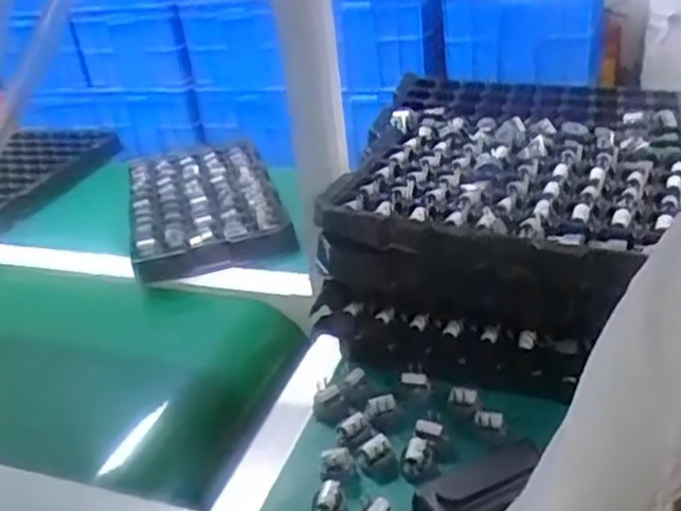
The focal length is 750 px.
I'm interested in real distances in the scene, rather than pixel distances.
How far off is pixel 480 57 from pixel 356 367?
2208mm

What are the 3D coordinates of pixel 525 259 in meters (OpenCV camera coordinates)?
(0.149, 0.003, 0.610)

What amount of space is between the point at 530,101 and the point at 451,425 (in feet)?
1.629

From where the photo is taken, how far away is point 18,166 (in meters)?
1.174

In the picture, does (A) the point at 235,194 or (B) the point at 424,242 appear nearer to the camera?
(B) the point at 424,242

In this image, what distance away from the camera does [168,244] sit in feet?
3.116

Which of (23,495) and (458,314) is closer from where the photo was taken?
(23,495)

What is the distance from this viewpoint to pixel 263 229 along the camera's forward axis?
0.972 meters

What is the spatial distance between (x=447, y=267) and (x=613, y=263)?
13.7cm

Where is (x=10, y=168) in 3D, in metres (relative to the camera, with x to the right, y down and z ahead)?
(-0.513, -0.136, 1.162)

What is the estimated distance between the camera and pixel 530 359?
657 mm

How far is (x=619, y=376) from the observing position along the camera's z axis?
0.320 metres

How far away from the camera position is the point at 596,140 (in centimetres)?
83.7

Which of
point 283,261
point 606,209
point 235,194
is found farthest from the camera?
point 235,194

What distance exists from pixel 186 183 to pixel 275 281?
26.3cm

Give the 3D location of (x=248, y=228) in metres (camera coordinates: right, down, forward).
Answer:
(-0.119, -0.035, 0.972)

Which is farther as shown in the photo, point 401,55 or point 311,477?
point 401,55

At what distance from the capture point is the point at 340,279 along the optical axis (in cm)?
70.7

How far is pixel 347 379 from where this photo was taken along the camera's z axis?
0.684 metres

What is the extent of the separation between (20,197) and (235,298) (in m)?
0.500

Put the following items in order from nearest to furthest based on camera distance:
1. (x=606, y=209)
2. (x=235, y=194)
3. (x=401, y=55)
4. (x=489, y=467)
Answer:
(x=489, y=467)
(x=606, y=209)
(x=235, y=194)
(x=401, y=55)

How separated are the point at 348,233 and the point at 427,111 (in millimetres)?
333

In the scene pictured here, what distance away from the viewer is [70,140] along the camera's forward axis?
4.053ft
